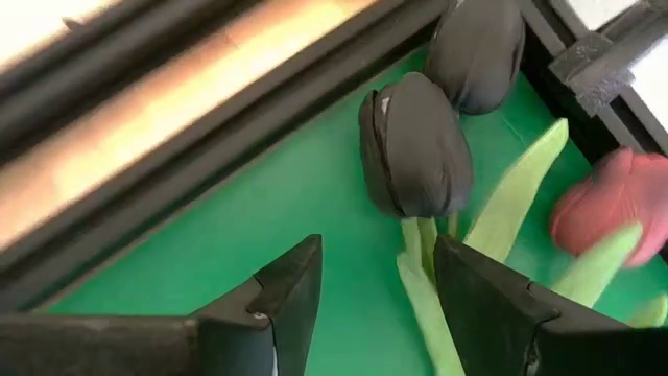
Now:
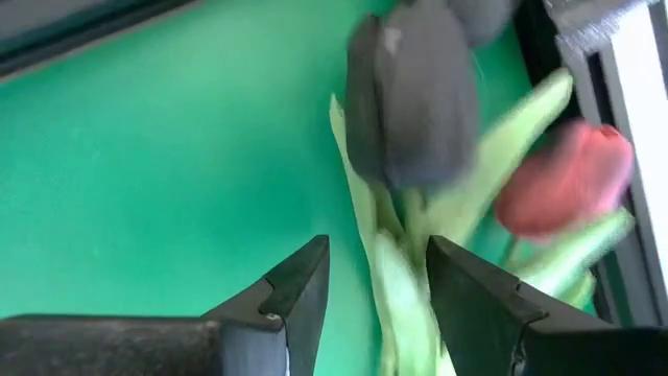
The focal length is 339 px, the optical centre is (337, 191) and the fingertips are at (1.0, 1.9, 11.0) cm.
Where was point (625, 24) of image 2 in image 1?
[638, 70]
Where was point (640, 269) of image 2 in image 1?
out of view
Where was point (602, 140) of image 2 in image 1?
[648, 163]
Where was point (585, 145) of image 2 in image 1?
[628, 169]
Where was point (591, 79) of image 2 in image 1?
[622, 121]
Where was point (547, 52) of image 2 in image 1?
[575, 110]
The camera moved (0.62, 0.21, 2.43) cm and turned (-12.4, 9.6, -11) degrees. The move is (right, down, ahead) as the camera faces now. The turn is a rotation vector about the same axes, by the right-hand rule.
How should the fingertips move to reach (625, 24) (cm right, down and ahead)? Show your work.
Same point in image 1: (638, 70)
Lens distortion: small
With the camera's turn undone = (638, 70) rotated by (12.4, -9.6, 11) degrees = (590, 57)
Parallax in x = 590 - 625 = -35 px
Pixels from centre = 590 - 337 = 253 px
Depth = (focal length * move right - pixels from centre * move ahead) / parallax = (339 * 0.62 - 253 * 2.43) / (-35) = (210.18 - 614.79) / (-35) = -404.61 / (-35) = 11.6 cm
Right of the camera ≈ 10.0 cm
Down from the camera ≈ -5.8 cm
From the fingertips = (right, down, depth) - fingertips = (10.0, -5.8, 11.6) - (1.0, 1.9, 11.0) = (9.0, -7.7, 0.6) cm
Between the fingers? no
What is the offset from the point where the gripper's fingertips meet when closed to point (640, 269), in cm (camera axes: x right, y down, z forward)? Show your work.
Same point in image 1: out of view, so can't triangulate
Depth by eye ≈ 14.1 cm
Right of the camera ≈ 12.8 cm
Down from the camera ≈ 3.3 cm
From the fingertips = (right, down, depth) - fingertips = (12.8, 3.3, 14.1) - (1.0, 1.9, 11.0) = (11.8, 1.4, 3.1) cm
Between the fingers? no
